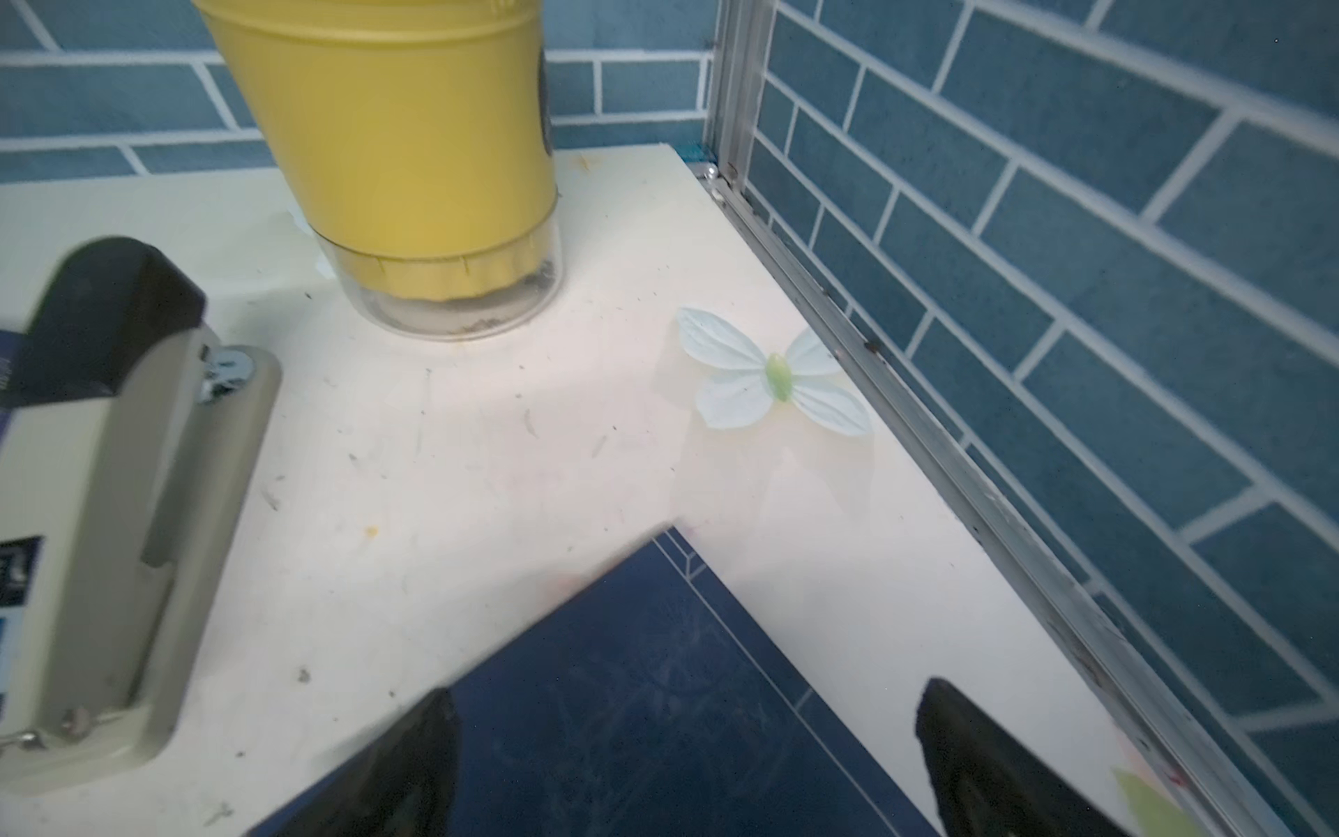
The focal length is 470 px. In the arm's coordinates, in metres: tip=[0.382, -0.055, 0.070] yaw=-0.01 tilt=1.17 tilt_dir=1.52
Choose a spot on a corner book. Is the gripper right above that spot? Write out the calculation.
Corner book: at (651, 688)
Going straight down, the gripper lands at: (659, 742)
Gap right in the picture ≈ -0.003 m
Gap up in the picture ≈ 0.012 m
Picture right, in the arm's axes = (cos(yaw), sin(yaw)) = (cos(-0.01), sin(-0.01)) = (1.000, -0.010)
Picture up, in the arm's axes = (-sin(yaw), cos(yaw)) = (0.010, 1.000)
Move = gap right * picture right + gap up * picture up = -0.003 * (1.000, -0.010) + 0.012 * (0.010, 1.000) = (-0.003, 0.012) m
Goal = tip + move = (0.382, -0.055) + (-0.003, 0.012) = (0.379, -0.043) m
Length of the move = sqrt((-0.003)^2 + 0.012^2) = 0.012 m
Lined up (within 0.02 m)? 0.012 < 0.02, so yes
